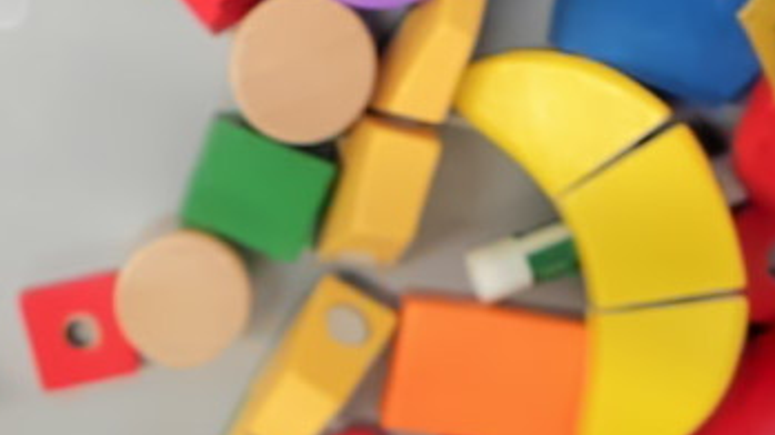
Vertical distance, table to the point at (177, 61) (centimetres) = 0.0
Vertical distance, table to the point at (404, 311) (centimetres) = 1.9
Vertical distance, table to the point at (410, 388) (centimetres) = 2.2
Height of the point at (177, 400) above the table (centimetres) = 0.0
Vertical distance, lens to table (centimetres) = 38.0
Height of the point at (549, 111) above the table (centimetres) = 3.5
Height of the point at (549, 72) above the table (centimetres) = 3.6
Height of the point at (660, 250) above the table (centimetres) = 4.9
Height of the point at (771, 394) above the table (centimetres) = 5.1
